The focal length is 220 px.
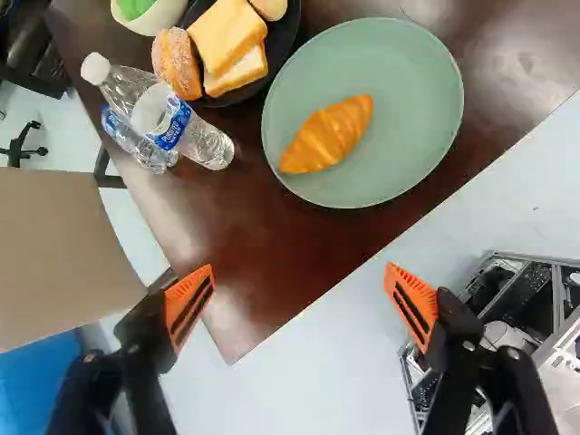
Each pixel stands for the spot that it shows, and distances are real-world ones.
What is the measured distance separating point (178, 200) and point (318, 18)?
373 millimetres

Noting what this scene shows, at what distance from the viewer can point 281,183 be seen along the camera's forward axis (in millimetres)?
327

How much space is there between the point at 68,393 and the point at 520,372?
19.3 cm

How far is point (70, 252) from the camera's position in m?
0.49

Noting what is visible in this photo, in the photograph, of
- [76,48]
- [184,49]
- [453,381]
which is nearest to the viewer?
[453,381]

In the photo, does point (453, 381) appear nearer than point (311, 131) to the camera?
Yes

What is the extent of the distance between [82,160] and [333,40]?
7.282ft

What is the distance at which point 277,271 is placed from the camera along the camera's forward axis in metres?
0.32

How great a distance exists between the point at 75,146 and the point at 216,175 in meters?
2.21

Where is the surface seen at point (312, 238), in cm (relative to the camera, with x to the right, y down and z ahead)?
(2.0, 1.9, 30.5)

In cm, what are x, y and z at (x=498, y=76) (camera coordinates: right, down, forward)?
(23.6, -17.4, 24.4)

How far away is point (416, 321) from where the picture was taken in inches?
5.21

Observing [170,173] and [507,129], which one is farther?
[170,173]

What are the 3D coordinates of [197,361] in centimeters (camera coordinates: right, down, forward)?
(-56.5, 76.3, 119.9)

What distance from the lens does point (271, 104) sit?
0.32m

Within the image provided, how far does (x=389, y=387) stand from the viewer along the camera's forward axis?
894mm

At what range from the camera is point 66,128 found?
1778mm

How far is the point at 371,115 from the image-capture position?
0.27m

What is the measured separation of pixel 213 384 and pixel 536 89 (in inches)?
61.48

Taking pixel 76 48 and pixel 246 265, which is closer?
pixel 246 265

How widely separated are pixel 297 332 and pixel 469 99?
3.400ft

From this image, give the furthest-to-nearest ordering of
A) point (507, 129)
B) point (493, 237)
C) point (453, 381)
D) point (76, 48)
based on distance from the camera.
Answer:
point (493, 237)
point (76, 48)
point (507, 129)
point (453, 381)

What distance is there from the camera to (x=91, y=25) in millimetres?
507
